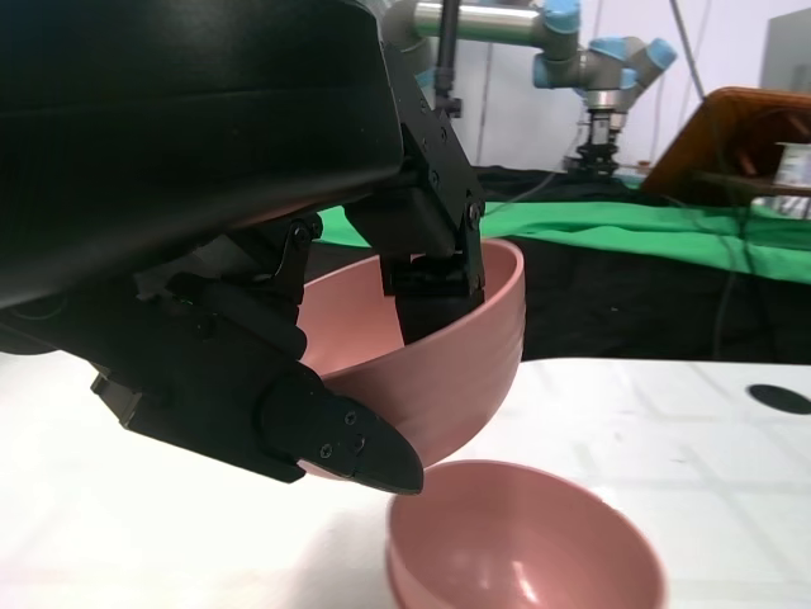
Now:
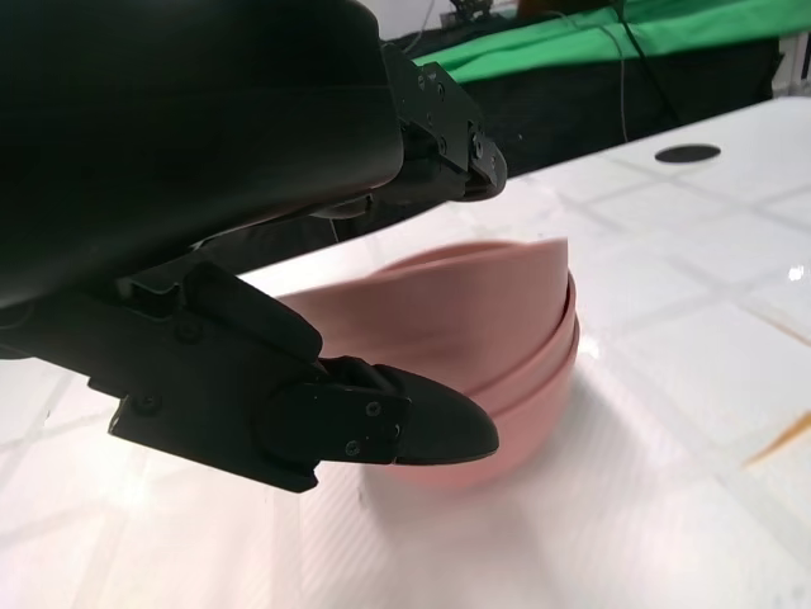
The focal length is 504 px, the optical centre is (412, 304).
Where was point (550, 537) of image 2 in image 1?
out of view
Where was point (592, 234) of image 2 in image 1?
[668, 457]
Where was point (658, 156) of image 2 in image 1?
[751, 389]
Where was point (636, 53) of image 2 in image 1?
[748, 271]
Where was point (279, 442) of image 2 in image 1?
on the gripper
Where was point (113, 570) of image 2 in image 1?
out of view
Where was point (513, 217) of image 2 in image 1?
[592, 405]
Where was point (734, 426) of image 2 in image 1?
out of view
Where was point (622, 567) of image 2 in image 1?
out of view
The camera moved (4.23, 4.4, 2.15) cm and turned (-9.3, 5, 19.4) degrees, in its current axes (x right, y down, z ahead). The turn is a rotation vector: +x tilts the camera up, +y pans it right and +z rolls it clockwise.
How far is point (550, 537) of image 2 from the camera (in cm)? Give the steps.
In image 1: out of view, so can't triangulate
Estimated depth ≈ 19.1 cm
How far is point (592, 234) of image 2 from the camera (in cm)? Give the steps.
In image 1: (668, 457)
Lens distortion: small
With the camera's turn undone = (668, 457) rotated by (9.3, -5, -19.4) degrees = (631, 289)
Disparity in y = 289 - 234 = 55 px
Pixels from centre = 289 - 304 = -15 px
Depth = (focal length * move down - pixels from centre * move ahead) / disparity = (504 * 4.4 - (-15) * 2.15) / 55 = (2217.6 - (-32.25)) / 55 = 2249.85 / 55 = 40.9 cm
